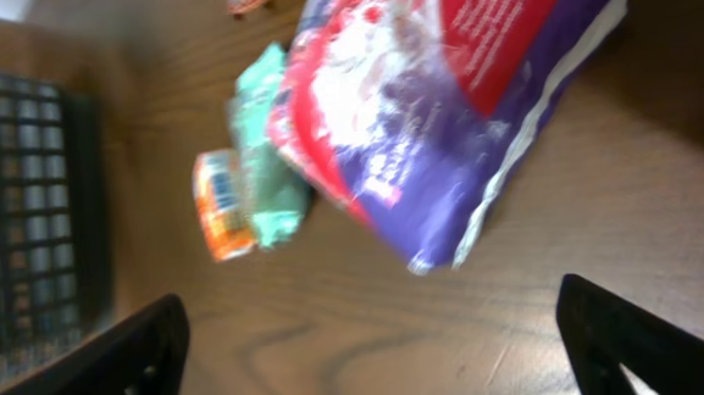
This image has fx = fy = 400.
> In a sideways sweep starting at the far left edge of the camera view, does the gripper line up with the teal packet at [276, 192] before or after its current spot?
before
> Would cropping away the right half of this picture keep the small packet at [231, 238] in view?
yes
